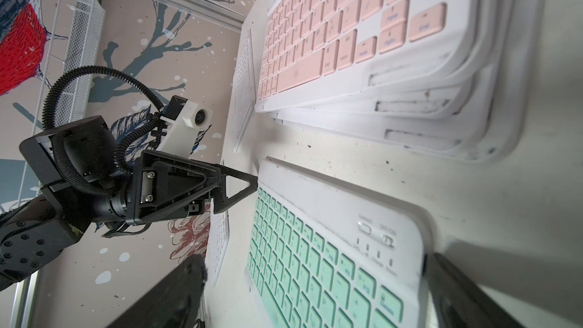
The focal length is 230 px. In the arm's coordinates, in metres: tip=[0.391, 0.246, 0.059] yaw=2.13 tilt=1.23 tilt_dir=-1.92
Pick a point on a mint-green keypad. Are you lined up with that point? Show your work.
Mint-green keypad: pixel (289, 237)
Spot straight below the gripper: (388, 260)
Offset right in the picture ≈ -0.116 m
Offset up in the picture ≈ 0.008 m
Picture right, in the arm's axes = (cos(yaw), sin(yaw)) = (cos(2.13), sin(2.13)) = (-0.531, 0.848)
Picture up, in the arm's axes = (-sin(yaw), cos(yaw)) = (-0.848, -0.531)
Move = offset right × picture right + offset up × picture up = -0.116 × (-0.531, 0.848) + 0.008 × (-0.848, -0.531) = (0.055, -0.103) m
Goal = tip + move = (0.391, 0.246) + (0.055, -0.103) = (0.446, 0.143) m
Distance to move = √(0.055² + (-0.103)²) = 0.117 m
Lined up (within 0.02 m)? 0.117 ≥ 0.02, so no
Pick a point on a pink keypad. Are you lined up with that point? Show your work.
Pink keypad: pixel (325, 19)
Spot straight below the gripper: (388, 260)
Offset right in the picture ≈ -0.004 m
Offset up in the picture ≈ 0.137 m
Picture right, in the arm's axes = (cos(yaw), sin(yaw)) = (cos(2.13), sin(2.13)) = (-0.531, 0.848)
Picture up, in the arm's axes = (-sin(yaw), cos(yaw)) = (-0.848, -0.531)
Move = offset right × picture right + offset up × picture up = -0.004 × (-0.531, 0.848) + 0.137 × (-0.848, -0.531) = (-0.114, -0.076) m
Goal = tip + move = (0.391, 0.246) + (-0.114, -0.076) = (0.277, 0.170) m
Distance to move = √((-0.114)² + (-0.076)²) = 0.137 m
Lined up (within 0.02 m)? 0.137 ≥ 0.02, so no
